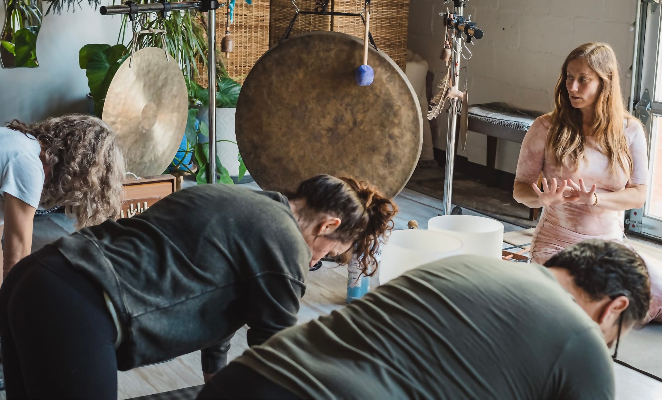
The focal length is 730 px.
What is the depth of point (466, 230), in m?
2.23
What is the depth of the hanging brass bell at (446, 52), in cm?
264.1
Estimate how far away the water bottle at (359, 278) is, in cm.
247.1
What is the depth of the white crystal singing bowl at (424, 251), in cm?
214.3
